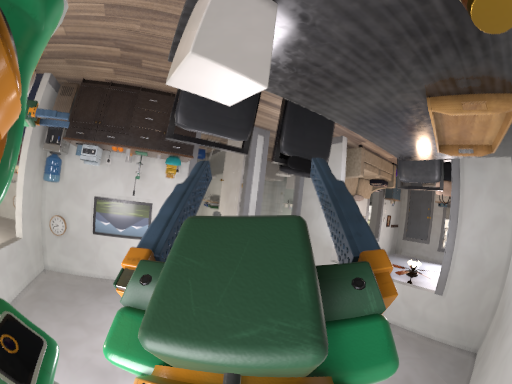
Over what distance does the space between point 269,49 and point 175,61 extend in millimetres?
139

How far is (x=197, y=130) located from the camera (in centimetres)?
87.5

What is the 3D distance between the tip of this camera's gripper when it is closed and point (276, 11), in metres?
0.315

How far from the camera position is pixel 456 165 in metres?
1.647

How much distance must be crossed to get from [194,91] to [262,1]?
0.199 m

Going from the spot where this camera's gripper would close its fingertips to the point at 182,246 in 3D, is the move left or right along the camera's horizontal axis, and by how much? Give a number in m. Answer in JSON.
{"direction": "left", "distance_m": 0.020}

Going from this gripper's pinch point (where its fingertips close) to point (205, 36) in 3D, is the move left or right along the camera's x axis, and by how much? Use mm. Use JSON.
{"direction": "left", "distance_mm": 64}

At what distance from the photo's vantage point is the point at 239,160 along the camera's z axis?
375.5 cm

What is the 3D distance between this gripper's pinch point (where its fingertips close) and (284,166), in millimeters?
1011

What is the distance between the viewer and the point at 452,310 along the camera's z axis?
4.549ft

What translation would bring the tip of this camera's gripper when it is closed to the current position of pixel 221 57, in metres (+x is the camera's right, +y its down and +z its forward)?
(-0.046, -0.144, 0.050)

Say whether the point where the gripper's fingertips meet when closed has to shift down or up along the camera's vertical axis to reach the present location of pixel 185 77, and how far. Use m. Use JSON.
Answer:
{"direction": "up", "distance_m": 0.138}

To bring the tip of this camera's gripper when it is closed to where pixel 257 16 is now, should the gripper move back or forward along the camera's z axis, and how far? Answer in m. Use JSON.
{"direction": "forward", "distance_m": 0.080}

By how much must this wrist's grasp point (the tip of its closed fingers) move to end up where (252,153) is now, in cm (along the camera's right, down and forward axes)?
(-6.3, -63.8, 339.3)

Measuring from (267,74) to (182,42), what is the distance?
0.140 meters

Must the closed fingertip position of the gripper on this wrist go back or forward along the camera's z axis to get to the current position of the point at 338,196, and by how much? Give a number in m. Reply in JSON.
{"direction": "back", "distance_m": 0.056}

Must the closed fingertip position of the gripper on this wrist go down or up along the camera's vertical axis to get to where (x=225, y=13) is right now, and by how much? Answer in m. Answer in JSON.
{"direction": "up", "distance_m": 0.224}

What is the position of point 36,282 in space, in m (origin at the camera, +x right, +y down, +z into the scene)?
(-2.919, 1.203, 1.504)

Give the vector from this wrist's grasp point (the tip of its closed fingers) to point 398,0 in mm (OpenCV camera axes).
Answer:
(235, -302, 20)

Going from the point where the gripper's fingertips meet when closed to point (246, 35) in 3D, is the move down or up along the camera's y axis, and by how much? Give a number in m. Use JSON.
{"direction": "up", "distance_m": 0.199}
